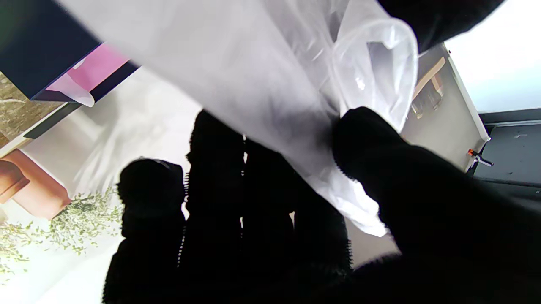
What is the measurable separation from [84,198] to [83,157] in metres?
0.095

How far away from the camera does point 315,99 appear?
0.094 m

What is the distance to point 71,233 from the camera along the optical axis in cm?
53.0

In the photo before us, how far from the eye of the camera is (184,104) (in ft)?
2.024

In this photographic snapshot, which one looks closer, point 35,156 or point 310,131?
point 310,131

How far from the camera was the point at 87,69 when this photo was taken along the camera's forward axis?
0.311 m

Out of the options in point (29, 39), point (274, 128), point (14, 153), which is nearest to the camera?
point (274, 128)

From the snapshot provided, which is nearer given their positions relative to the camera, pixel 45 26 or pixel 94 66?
pixel 45 26

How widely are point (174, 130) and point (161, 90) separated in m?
0.106

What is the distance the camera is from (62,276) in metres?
0.529

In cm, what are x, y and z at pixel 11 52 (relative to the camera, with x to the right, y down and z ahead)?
(-21.8, -8.6, 19.5)

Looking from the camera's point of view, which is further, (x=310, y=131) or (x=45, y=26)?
(x=45, y=26)

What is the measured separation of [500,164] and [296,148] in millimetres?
2939

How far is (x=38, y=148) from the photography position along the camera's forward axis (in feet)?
1.621

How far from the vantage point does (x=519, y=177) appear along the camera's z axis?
1.957m

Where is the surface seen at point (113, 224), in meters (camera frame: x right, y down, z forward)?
(-0.367, 0.182, 0.566)

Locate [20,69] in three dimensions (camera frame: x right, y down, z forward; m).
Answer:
(-0.213, -0.072, 0.199)

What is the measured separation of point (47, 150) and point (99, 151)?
3.78 inches

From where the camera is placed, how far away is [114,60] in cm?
31.7

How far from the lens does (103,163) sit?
549mm

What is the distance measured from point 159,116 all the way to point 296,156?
1.898 feet

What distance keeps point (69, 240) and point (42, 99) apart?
1.516 ft

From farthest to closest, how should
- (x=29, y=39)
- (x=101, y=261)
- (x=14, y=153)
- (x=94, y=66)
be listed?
(x=101, y=261)
(x=14, y=153)
(x=94, y=66)
(x=29, y=39)
